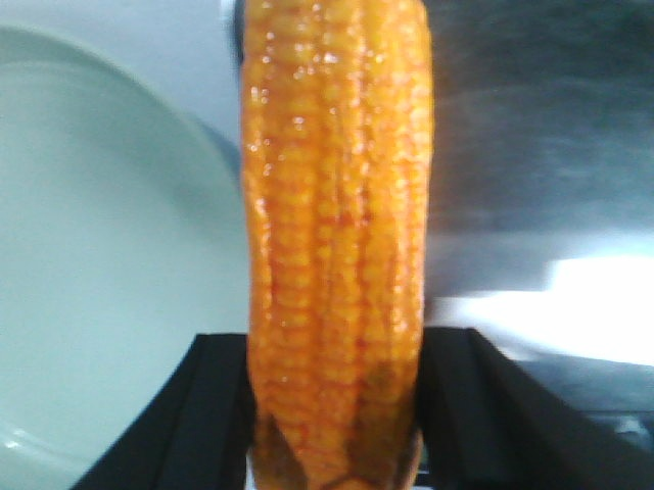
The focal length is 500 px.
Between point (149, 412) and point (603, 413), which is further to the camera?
point (603, 413)

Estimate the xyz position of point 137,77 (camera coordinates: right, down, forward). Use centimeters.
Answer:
(-6.2, -5.2, 16.9)

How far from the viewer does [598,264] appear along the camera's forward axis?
0.473ft

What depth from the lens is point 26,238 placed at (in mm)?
213

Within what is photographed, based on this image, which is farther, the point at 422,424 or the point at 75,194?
the point at 75,194

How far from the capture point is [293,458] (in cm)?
10.7

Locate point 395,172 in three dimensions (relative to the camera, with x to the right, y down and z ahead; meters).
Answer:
(0.014, -0.012, 0.099)

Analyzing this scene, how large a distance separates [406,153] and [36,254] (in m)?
0.180

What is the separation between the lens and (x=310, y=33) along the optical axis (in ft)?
0.308

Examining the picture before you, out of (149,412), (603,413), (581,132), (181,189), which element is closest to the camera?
(149,412)

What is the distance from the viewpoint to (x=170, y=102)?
167 mm

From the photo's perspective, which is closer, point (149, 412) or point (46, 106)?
point (149, 412)

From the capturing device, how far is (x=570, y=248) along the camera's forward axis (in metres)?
0.145

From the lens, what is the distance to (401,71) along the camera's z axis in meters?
0.097

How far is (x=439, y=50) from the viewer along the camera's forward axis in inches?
5.54

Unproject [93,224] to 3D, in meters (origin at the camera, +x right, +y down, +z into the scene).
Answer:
(-0.094, -0.004, 0.206)

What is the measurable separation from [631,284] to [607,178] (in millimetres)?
31

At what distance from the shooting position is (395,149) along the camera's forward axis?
0.099 metres

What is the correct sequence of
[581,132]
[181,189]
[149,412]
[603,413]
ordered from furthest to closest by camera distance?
[181,189], [603,413], [581,132], [149,412]

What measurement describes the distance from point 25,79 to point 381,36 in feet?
0.526

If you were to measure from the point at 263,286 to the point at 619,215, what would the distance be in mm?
103

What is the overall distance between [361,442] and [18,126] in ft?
0.596

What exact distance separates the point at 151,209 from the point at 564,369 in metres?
0.156
